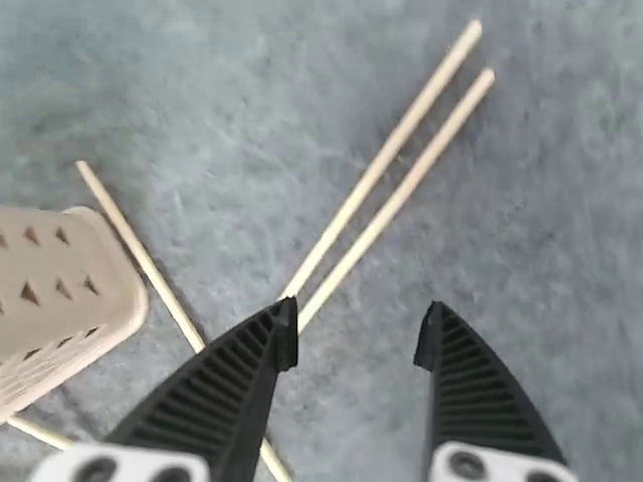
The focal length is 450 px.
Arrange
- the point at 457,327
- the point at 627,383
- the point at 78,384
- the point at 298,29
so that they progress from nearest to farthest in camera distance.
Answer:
1. the point at 457,327
2. the point at 627,383
3. the point at 298,29
4. the point at 78,384

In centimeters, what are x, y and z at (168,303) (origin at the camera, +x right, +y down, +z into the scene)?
(-8.1, 3.1, 22.4)

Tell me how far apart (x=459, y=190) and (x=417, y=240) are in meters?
0.028

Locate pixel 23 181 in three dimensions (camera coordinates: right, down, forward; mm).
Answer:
(-168, -33, 247)

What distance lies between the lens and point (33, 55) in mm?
246

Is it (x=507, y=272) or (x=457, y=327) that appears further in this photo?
(x=507, y=272)

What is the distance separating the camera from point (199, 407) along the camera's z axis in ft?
0.290

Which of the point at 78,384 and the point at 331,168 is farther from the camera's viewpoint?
the point at 78,384

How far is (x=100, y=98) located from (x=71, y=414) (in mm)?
167

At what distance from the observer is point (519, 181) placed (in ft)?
0.621

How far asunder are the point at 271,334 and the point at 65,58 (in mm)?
216

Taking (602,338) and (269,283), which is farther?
(269,283)

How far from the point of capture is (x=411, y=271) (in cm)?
20.0

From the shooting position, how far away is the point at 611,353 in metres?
0.183

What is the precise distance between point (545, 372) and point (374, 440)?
0.080 metres

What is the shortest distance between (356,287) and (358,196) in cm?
4.1

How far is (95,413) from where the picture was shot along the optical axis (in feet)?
0.782

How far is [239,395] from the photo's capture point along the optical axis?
0.093 metres

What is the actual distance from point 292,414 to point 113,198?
0.141m

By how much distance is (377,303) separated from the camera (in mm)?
203

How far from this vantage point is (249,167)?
216 millimetres

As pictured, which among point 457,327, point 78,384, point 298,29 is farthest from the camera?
point 78,384

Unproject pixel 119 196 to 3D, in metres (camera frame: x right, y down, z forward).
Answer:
(-0.109, -0.023, 0.233)
